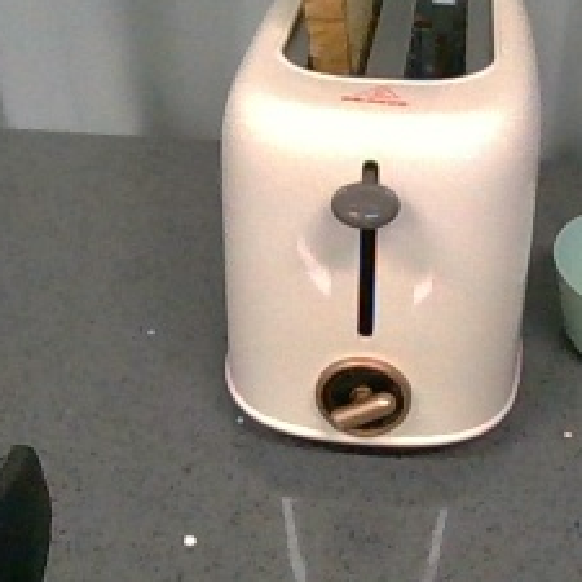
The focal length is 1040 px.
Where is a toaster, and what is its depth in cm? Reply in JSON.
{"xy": [378, 187], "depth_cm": 36.3}
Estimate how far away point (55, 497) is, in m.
0.430
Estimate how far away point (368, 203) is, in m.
0.359
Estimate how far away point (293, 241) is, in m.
0.392
